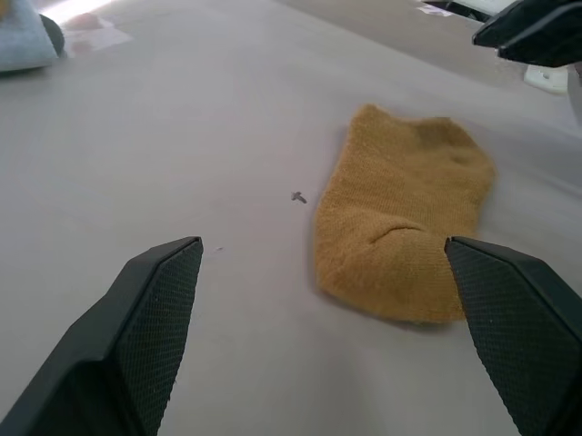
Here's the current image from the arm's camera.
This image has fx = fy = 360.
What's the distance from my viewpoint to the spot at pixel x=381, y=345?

4.8in

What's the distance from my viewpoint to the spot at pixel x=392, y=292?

5.1in

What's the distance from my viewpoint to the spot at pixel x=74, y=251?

5.0in

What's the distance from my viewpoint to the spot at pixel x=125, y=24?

11.0in

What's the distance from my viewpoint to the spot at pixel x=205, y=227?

5.9in

